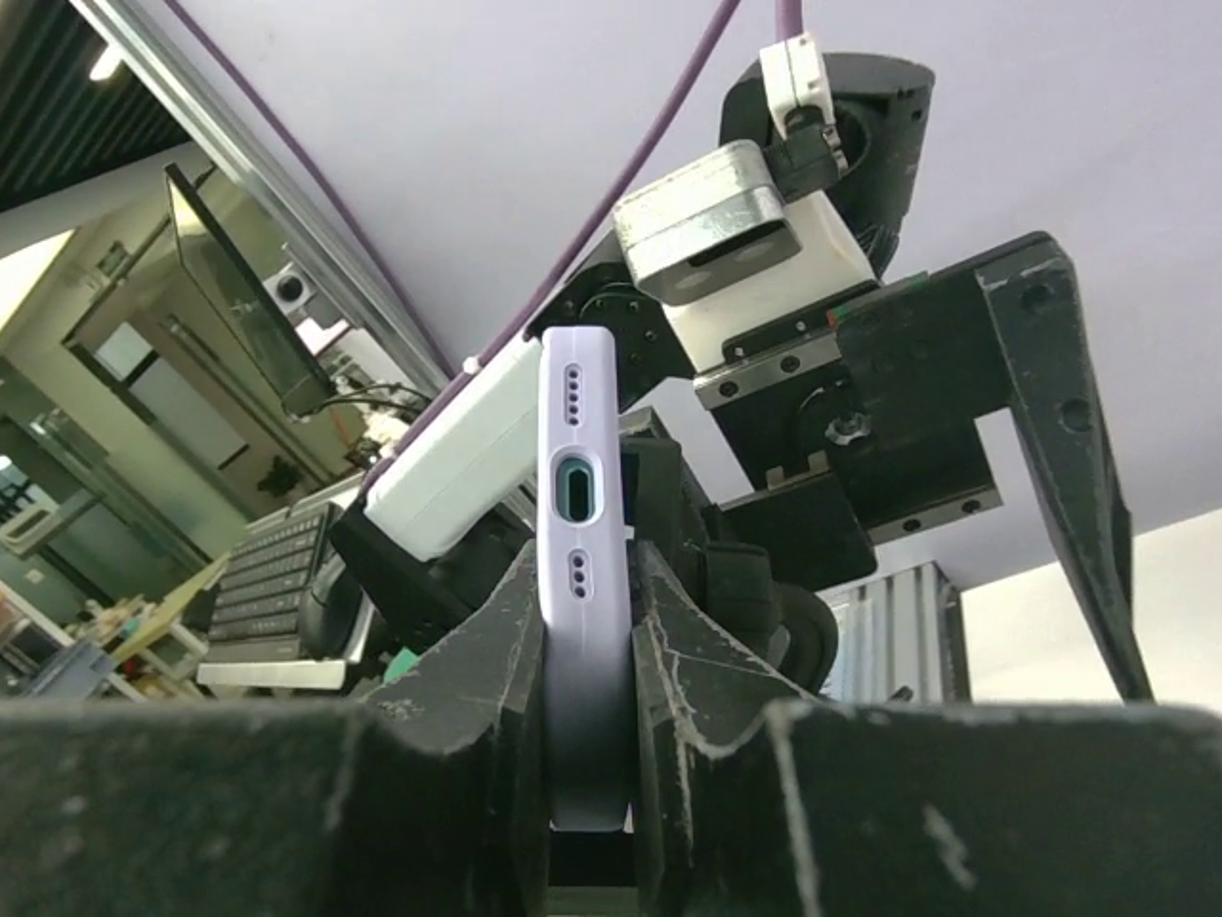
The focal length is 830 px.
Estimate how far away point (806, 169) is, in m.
0.211
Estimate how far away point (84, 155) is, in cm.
403.0
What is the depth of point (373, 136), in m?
0.696
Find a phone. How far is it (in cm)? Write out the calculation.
Position in the image: (579, 453)
Opposite edges: (574, 327), (594, 829)
Size in pixels = sqrt((594 - 574)^2 + (829 - 327)^2) = 502 px
Actual size: about 6.8 cm
Depth = focal length * actual size / size in pixels = 830 * 6.8 / 502 = 11.2 cm
